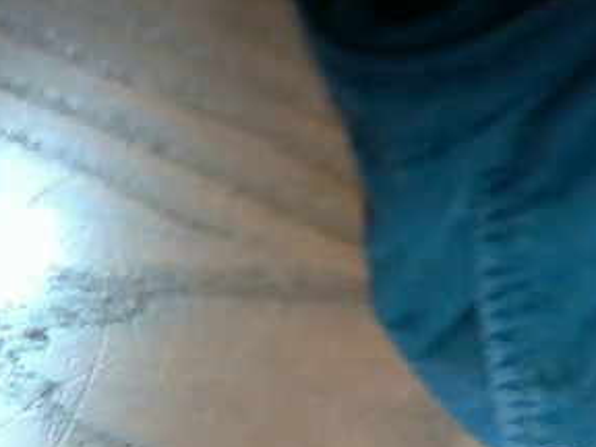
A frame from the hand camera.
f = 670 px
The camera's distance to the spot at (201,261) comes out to 4.9 inches.
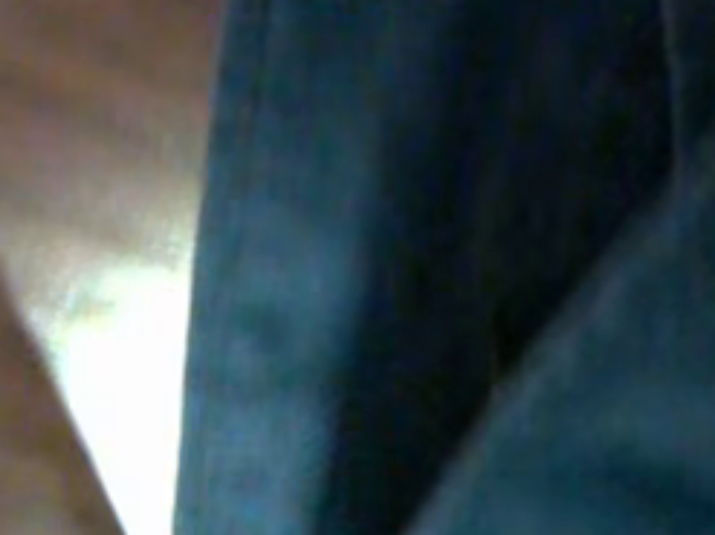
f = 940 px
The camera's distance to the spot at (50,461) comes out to 3.8 inches.
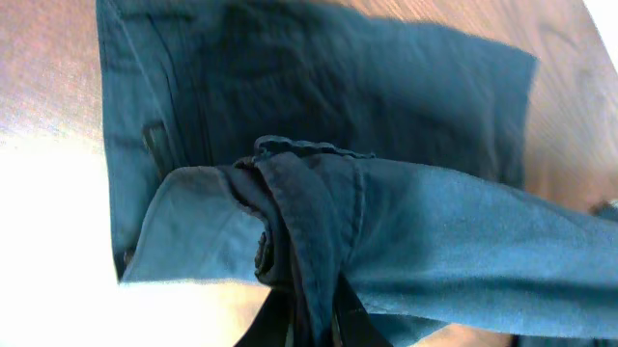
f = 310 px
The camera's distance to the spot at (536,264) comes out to 7.5 inches.
